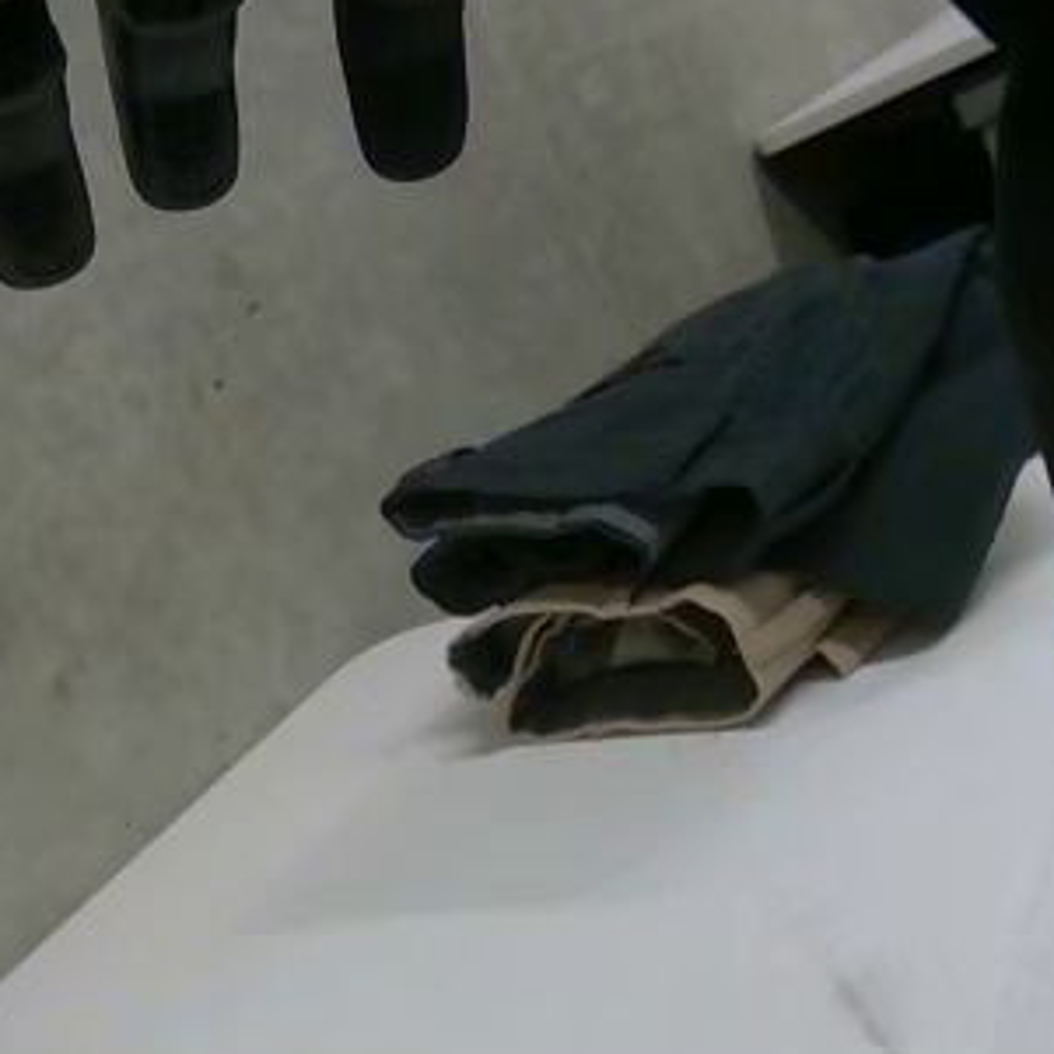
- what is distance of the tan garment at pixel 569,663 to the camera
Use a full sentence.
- The tan garment at pixel 569,663 is at a depth of 630 mm.
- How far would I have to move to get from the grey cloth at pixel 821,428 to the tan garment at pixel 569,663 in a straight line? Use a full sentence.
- Taking depth into account, the grey cloth at pixel 821,428 and the tan garment at pixel 569,663 are 159 mm apart.
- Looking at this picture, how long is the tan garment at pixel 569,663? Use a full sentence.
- Measured end to end, the tan garment at pixel 569,663 is approximately 190 mm.
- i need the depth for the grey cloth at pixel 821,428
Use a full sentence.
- The estimated depth of the grey cloth at pixel 821,428 from the camera is 535 mm.
